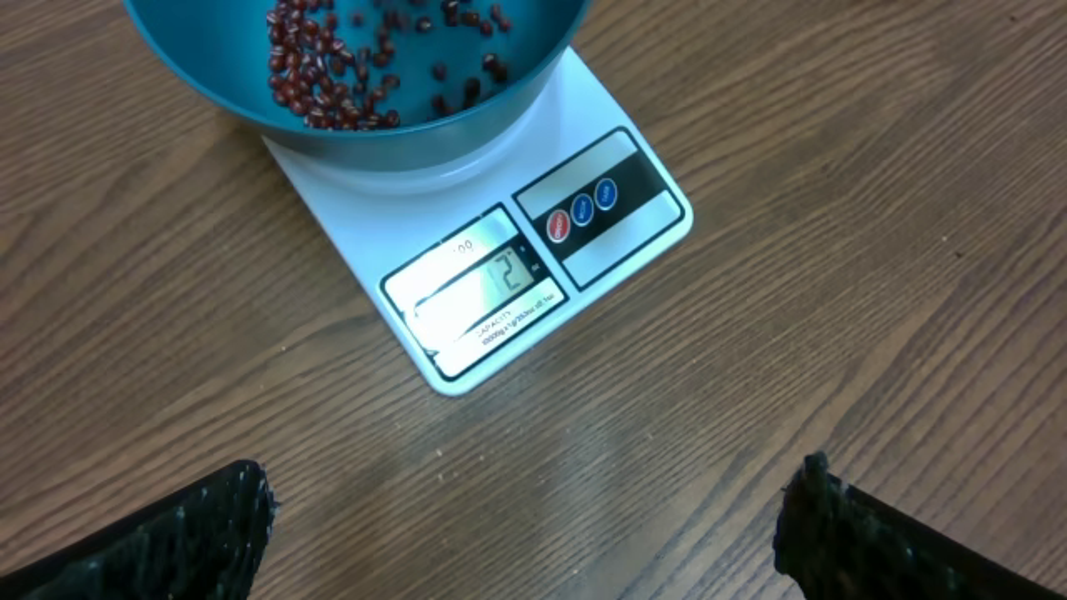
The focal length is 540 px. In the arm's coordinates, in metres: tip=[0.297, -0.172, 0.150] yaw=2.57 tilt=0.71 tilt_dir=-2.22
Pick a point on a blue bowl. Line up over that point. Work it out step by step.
Blue bowl: at (205, 34)
Where the gripper would land: (510, 462)
Error right in the image: about -0.122 m
Error up in the image: about 0.160 m
Image right, in the arm's axes = (cos(yaw), sin(yaw)) = (cos(2.57), sin(2.57)) = (-0.841, 0.541)
Image up, in the arm's axes = (-sin(yaw), cos(yaw)) = (-0.541, -0.841)
Move = error right * image right + error up * image up = -0.122 * (-0.841, 0.541) + 0.160 * (-0.541, -0.841) = (0.016, -0.201) m
Goal = tip + move = (0.297, -0.172) + (0.016, -0.201) = (0.313, -0.373) m
Length of the move = sqrt(0.016^2 + (-0.201)^2) = 0.202 m
Already lined up (within 0.02 m)? 0.202 >= 0.02, so no
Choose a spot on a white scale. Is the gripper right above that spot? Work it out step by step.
White scale: at (487, 240)
Where the gripper would land: (510, 462)
Error right in the image: about -0.013 m
Error up in the image: about 0.098 m
Image right, in the arm's axes = (cos(yaw), sin(yaw)) = (cos(2.57), sin(2.57)) = (-0.841, 0.541)
Image up, in the arm's axes = (-sin(yaw), cos(yaw)) = (-0.541, -0.841)
Move = error right * image right + error up * image up = -0.013 * (-0.841, 0.541) + 0.098 * (-0.541, -0.841) = (-0.042, -0.089) m
Goal = tip + move = (0.297, -0.172) + (-0.042, -0.089) = (0.255, -0.261) m
Length of the move = sqrt((-0.042)^2 + (-0.089)^2) = 0.098 m
Lined up (within 0.02 m)? 0.098 >= 0.02, so no
